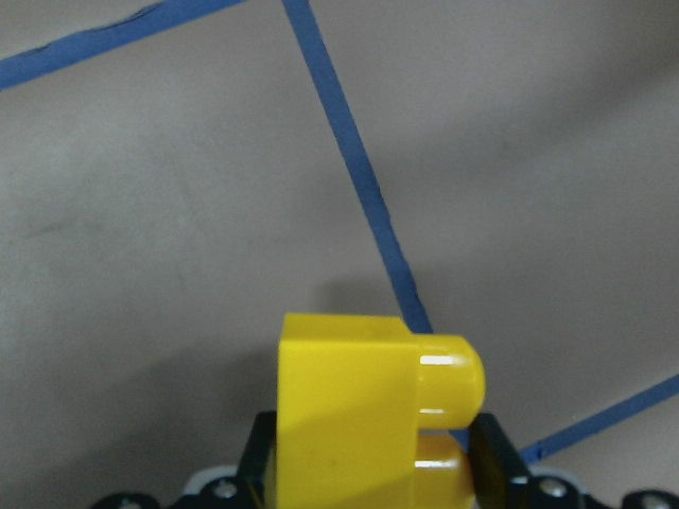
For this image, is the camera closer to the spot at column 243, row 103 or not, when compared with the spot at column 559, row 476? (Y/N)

N

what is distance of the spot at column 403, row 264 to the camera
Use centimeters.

21.8 cm

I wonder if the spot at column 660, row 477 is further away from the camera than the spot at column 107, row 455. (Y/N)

Y

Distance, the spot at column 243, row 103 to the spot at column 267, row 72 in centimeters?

1.6 cm

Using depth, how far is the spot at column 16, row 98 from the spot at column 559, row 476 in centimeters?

21.8 cm

